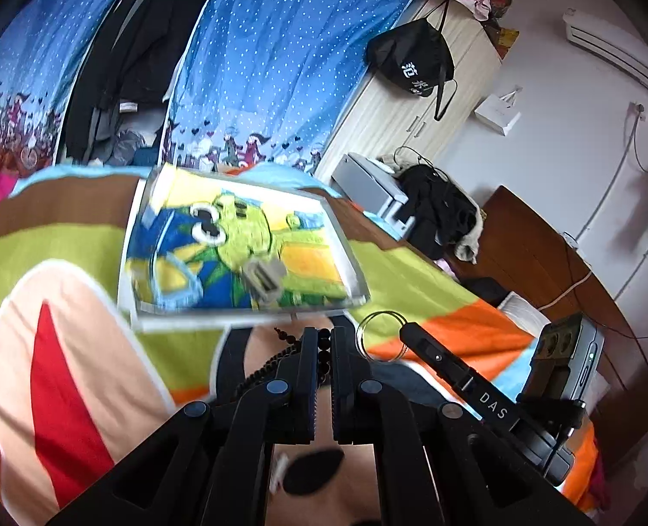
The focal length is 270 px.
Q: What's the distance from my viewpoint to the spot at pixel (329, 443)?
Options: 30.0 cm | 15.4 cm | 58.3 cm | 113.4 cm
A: 30.0 cm
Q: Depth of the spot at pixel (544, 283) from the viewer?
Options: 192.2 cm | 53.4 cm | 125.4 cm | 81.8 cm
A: 81.8 cm
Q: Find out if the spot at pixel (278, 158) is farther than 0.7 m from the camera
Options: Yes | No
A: Yes
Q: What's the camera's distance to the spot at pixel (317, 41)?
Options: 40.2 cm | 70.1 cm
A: 70.1 cm
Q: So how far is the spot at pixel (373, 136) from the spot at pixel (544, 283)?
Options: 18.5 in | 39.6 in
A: 39.6 in
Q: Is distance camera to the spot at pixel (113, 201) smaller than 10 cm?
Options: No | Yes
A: No
